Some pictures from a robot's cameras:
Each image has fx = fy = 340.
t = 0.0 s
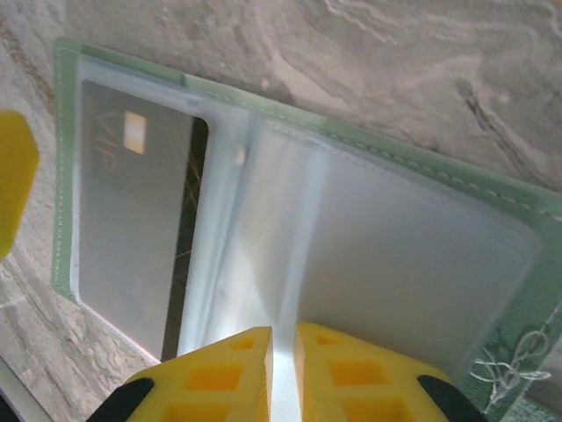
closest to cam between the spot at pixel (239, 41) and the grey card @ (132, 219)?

The spot at pixel (239, 41)

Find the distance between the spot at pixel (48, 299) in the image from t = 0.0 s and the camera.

Approximately 0.175 meters

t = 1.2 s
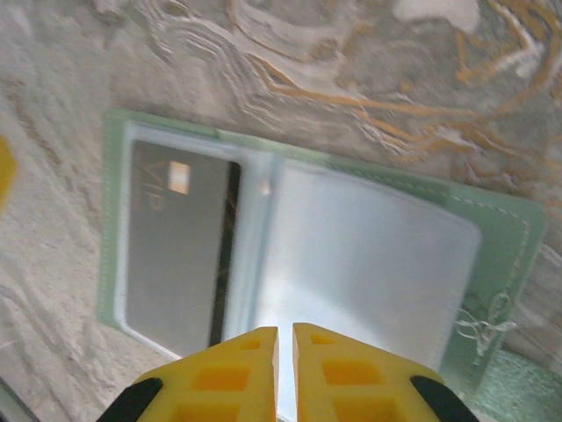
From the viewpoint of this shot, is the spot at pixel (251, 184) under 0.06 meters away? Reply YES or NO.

NO

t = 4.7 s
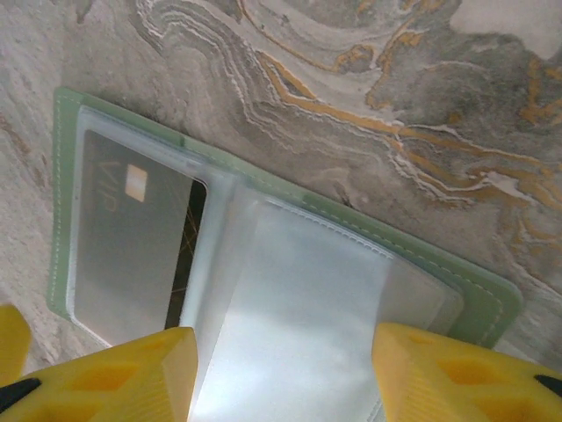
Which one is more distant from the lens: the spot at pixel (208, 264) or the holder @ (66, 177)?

The holder @ (66, 177)

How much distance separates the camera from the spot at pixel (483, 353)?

Approximately 0.072 meters

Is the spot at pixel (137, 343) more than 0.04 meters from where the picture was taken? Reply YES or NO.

YES

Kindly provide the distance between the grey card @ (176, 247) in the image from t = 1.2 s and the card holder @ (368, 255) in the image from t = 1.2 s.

Approximately 0.083 meters

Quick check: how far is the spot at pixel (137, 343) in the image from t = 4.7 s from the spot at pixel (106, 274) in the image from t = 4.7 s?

Approximately 0.063 meters

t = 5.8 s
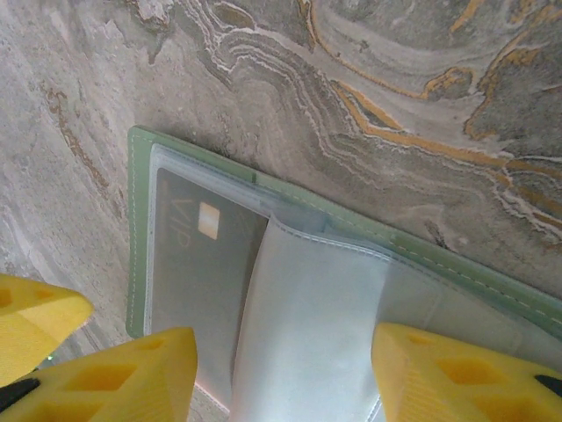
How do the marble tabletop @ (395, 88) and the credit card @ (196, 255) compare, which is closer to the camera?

The marble tabletop

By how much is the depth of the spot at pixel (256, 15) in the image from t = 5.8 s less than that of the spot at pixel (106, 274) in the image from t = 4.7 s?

0.035 meters

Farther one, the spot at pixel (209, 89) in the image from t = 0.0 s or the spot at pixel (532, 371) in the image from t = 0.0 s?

The spot at pixel (209, 89) in the image from t = 0.0 s

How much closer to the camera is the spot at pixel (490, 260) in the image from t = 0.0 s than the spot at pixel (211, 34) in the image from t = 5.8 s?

0.038 meters

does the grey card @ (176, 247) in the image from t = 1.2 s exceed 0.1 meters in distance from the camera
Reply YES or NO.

YES

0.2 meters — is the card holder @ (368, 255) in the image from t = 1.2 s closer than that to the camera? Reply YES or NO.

YES

